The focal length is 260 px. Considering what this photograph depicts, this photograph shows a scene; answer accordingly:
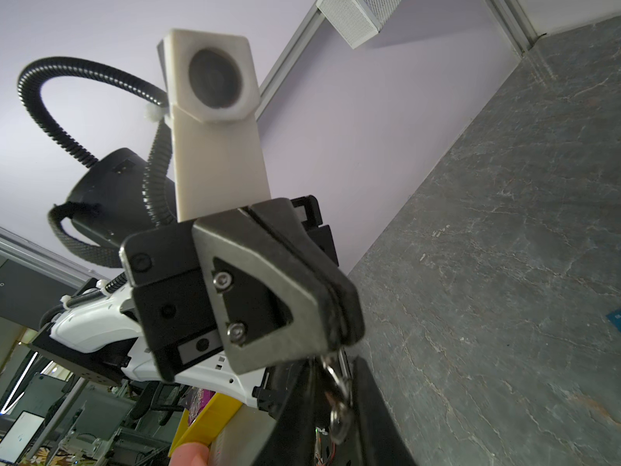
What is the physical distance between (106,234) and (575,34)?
736 millimetres

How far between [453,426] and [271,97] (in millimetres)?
583

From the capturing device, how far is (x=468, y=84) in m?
0.574

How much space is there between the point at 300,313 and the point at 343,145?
575 mm

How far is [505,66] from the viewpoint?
56.5 centimetres

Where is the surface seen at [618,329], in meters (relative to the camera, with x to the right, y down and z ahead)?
(0.268, 0.078, 0.205)

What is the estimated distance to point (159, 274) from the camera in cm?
11.7

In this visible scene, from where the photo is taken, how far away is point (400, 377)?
0.381 meters

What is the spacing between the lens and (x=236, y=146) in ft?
0.447

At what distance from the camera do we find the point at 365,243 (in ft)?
2.270

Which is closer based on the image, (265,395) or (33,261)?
(265,395)

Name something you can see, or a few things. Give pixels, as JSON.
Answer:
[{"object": "small silver key", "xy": [339, 412]}]

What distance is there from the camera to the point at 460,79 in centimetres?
56.9

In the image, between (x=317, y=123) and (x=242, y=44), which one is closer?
(x=242, y=44)

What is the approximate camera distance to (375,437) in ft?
0.201

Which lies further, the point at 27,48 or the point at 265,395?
the point at 27,48

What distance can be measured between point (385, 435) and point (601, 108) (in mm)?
503

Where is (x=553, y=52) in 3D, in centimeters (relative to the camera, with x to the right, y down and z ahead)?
(45.7, -31.7, 44.0)
